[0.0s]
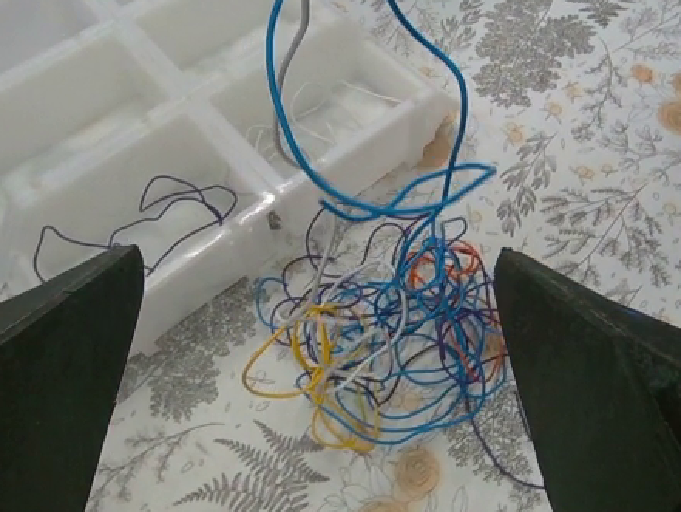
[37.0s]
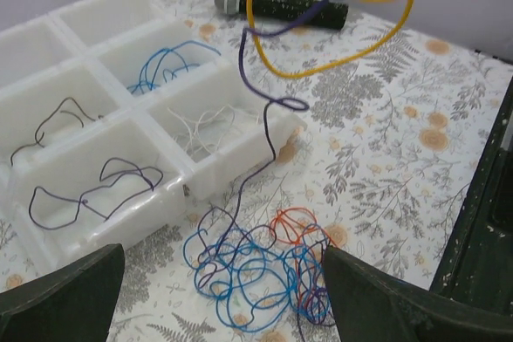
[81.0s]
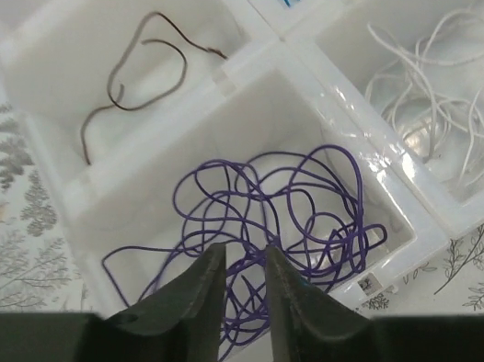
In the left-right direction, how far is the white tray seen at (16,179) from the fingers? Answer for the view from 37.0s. left: 0.219 m
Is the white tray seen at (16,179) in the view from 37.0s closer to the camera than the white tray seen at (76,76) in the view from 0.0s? yep
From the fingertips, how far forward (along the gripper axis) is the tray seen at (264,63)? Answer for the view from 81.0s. approx. 0.083 m
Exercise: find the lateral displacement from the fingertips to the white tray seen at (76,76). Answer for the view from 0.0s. left: 0.211 m
